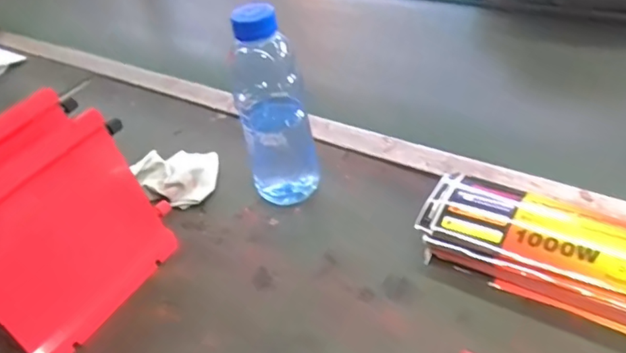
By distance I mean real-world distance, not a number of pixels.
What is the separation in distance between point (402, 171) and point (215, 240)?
218mm

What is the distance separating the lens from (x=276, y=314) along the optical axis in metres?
0.480

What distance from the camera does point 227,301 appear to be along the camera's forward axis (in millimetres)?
495

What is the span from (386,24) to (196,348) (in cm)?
69.6

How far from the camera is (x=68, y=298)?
467 millimetres

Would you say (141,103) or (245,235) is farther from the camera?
(141,103)

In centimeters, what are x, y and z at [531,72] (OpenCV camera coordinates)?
(39.6, -18.9, 98.9)

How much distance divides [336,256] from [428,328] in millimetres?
113

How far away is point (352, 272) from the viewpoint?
1.653 feet

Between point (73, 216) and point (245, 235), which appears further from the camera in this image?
point (245, 235)

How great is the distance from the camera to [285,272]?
51.9 cm

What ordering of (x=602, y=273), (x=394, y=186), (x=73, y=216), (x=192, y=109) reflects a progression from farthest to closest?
(x=192, y=109) > (x=394, y=186) > (x=73, y=216) > (x=602, y=273)

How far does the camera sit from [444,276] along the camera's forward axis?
49.5 centimetres

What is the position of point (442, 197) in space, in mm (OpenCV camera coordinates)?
(121, 19, 509)

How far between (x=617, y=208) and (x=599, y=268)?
11.7cm

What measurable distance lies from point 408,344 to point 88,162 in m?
0.317

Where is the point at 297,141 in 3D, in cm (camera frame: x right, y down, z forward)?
(-1.6, -3.5, 54.3)

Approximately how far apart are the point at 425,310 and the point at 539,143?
2.243 ft

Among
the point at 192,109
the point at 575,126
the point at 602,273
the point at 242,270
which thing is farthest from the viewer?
the point at 575,126

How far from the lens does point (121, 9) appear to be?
4.389 feet

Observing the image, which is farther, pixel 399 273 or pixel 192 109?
pixel 192 109

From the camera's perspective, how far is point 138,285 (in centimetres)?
52.1

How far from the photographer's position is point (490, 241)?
47.2 centimetres
